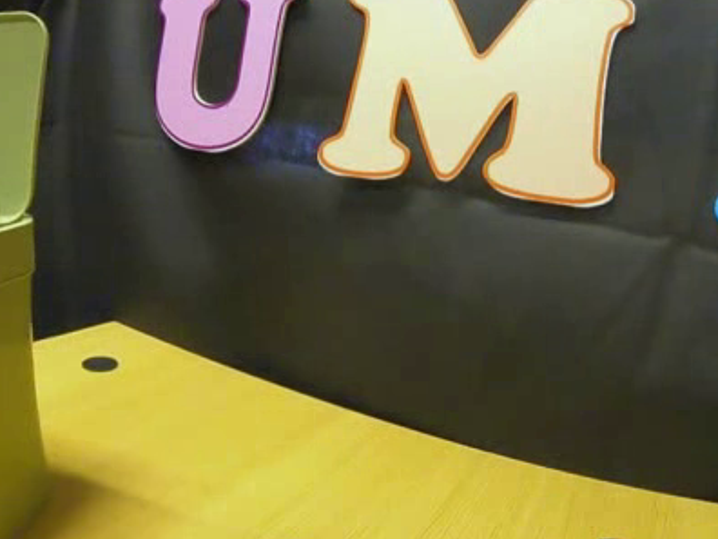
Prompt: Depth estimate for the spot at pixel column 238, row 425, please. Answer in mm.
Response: 685 mm

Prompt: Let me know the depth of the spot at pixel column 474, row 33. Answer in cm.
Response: 64.6 cm

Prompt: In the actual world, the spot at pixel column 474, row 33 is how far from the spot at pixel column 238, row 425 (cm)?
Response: 59.4 cm

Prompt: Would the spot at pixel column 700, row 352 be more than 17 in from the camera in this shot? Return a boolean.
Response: true

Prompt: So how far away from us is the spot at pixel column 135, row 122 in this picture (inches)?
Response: 35.0 in

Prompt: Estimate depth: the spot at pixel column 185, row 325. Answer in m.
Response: 0.897 m

